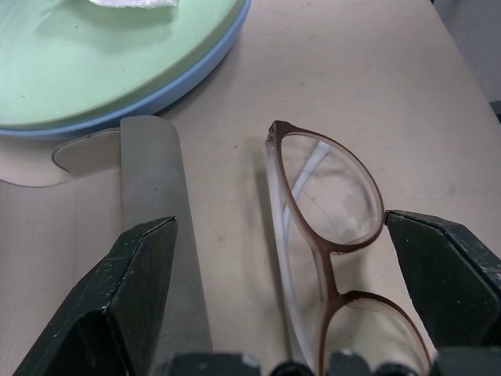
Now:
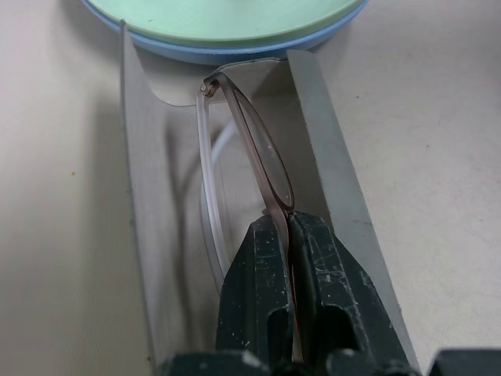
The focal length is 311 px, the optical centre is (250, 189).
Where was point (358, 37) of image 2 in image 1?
[255, 73]
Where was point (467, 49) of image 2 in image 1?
[384, 64]
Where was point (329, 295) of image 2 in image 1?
on the gripper
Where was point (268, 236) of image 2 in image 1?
on the gripper
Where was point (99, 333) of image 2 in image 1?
out of view
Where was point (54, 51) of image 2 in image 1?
out of view
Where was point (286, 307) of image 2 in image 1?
on the gripper
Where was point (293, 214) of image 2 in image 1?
on the gripper
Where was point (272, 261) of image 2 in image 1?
on the gripper
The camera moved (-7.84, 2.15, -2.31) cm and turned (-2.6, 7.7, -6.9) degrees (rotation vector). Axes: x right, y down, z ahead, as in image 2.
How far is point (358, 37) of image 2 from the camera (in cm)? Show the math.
In image 1: (255, 73)
Lens distortion: small
Corrected for the turn = (255, 73) rotated by (2.6, -7.7, 6.9) degrees = (228, 55)
Parallax in x = 228 - 358 = -130 px
Pixels from centre = 228 - 250 = -22 px
Depth = (focal length · move right - pixels from centre · move ahead) / parallax = (311 · (-7.84) - (-22) · (-2.31)) / (-130) = (-2438.24 - 50.82) / (-130) = -2489.06 / (-130) = 19.1 cm
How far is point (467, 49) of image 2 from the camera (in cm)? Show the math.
In image 1: (384, 64)
Lens distortion: small
Corrected for the turn = (384, 64) rotated by (2.6, -7.7, 6.9) degrees = (353, 68)
Parallax in x = 353 - 467 = -114 px
Pixels from centre = 353 - 250 = 103 px
Depth = (focal length · move right - pixels from centre · move ahead) / parallax = (311 · (-7.84) - 103 · (-2.31)) / (-114) = (-2438.24 - (-237.93)) / (-114) = -2200.31 / (-114) = 19.3 cm
